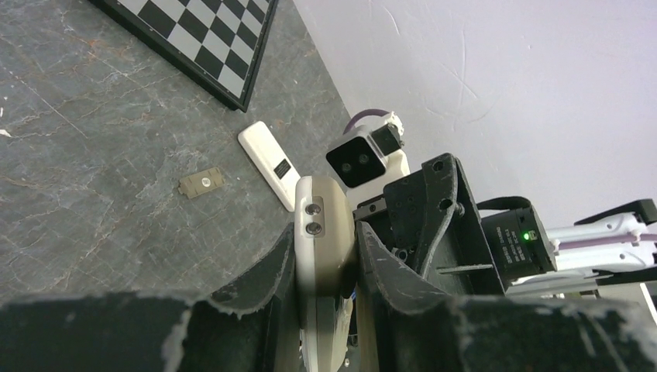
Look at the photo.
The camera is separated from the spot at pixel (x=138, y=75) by 0.362 metres.
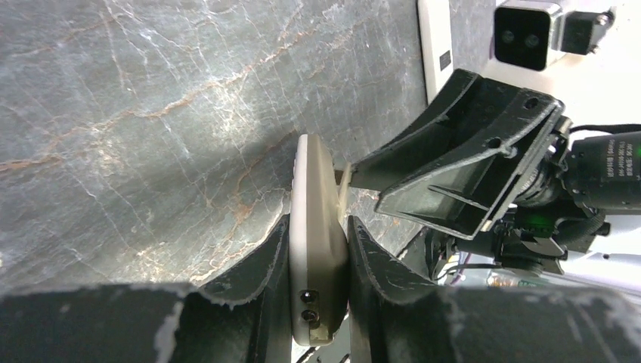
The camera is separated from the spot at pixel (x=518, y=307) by 0.033 metres.
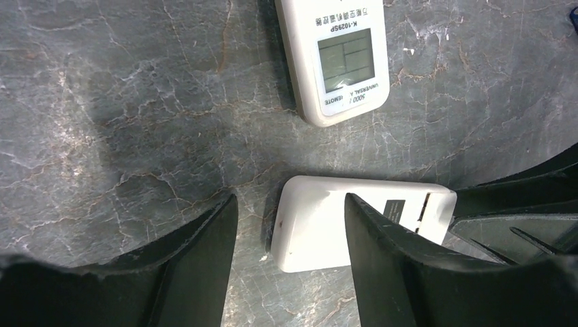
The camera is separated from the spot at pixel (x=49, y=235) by 0.119 metres.
